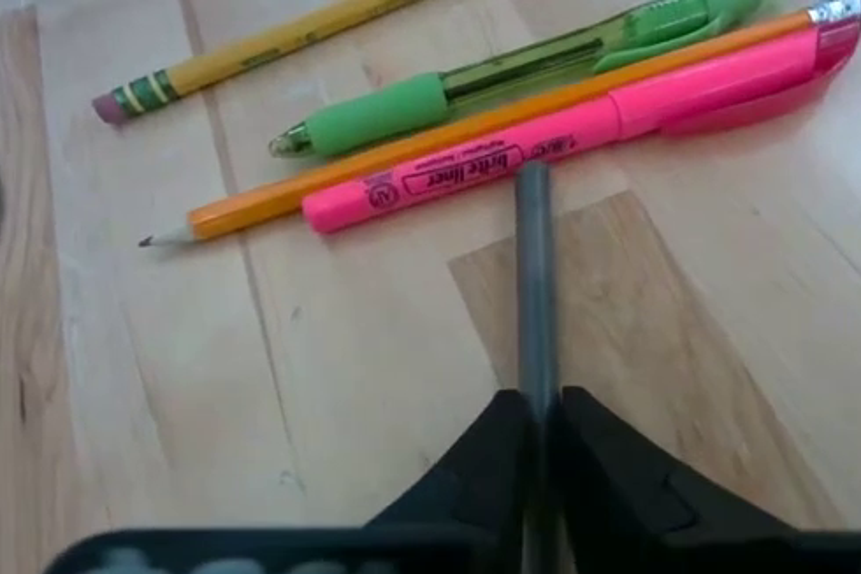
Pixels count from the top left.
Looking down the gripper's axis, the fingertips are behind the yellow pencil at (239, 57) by 3.8cm.
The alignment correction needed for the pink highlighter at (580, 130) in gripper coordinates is 0.5cm right and 5.3cm up.
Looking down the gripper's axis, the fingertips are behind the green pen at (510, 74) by 2.6cm.
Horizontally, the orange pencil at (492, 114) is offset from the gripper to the left.
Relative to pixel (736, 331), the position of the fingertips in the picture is lower.
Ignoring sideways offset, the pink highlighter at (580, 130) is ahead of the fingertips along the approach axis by 1.2cm.
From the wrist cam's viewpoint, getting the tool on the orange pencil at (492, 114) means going up.
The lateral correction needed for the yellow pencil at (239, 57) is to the left.
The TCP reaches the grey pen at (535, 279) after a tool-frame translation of 0.4cm left, 2.9cm up and 0.3cm back.
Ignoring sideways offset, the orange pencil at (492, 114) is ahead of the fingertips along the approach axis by 1.6cm.
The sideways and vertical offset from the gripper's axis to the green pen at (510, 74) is 0.7cm left and 6.3cm up.
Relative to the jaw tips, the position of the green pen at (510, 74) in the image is higher.
